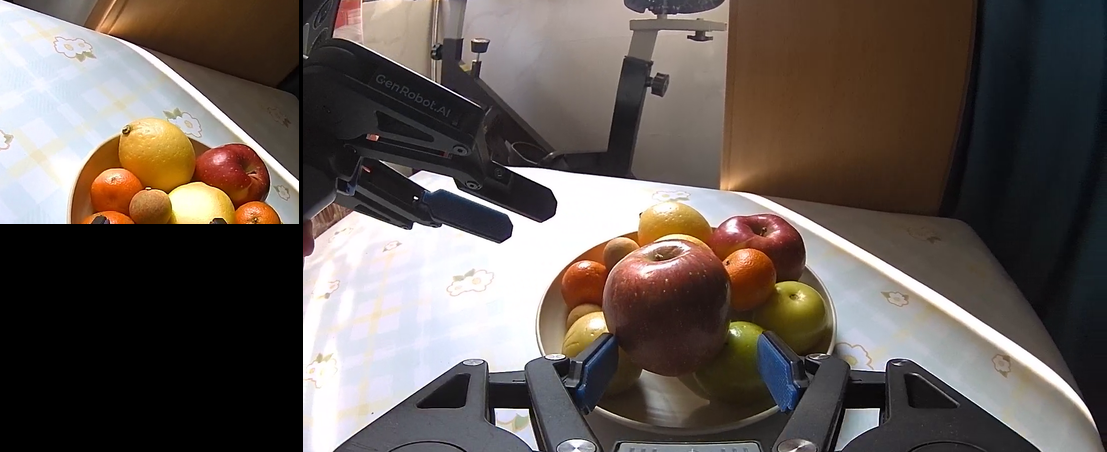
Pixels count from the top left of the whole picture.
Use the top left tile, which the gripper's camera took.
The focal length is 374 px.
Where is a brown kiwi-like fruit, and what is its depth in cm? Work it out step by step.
Pixel: (148, 210)
Edges: (128, 210), (172, 210)
Size in the image = 172 - 128 = 44 px
True size ≈ 2.5 cm
Depth = focal length · true size / size in the image = 374 · 2.5 / 44 = 21.2 cm
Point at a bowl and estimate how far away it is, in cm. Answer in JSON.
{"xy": [77, 193], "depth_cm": 21.9}
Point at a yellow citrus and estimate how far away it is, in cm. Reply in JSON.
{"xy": [157, 153], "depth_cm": 24.6}
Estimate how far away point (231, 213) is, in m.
0.23
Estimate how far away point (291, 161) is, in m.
0.45
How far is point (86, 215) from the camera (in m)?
0.23
